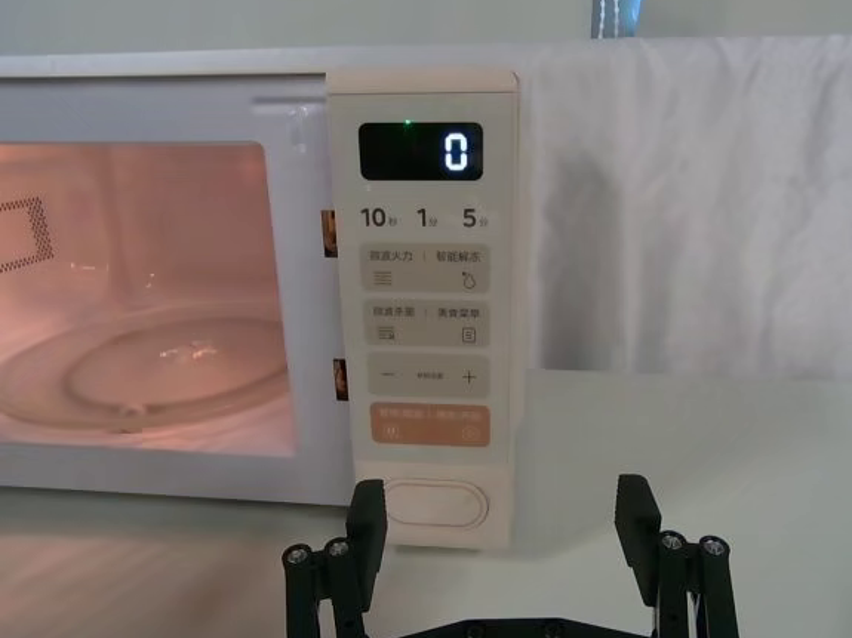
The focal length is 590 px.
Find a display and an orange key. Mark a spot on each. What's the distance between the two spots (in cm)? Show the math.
Display: at (423, 150), depth ≈ 24.7 cm
Orange key: at (431, 422), depth ≈ 28.7 cm
Difference in the image plane ≈ 12.4 cm
Depth difference = 28.7 - 24.7 = 4.0 cm
Distance = √(difference in the image plane² + depth difference²) = √(12.4² + 4.0²) = 13.0 cm
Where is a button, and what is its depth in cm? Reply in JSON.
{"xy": [433, 508], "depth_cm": 30.4}
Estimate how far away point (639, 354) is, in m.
0.639
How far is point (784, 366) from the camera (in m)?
0.627
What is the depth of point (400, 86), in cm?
24.0
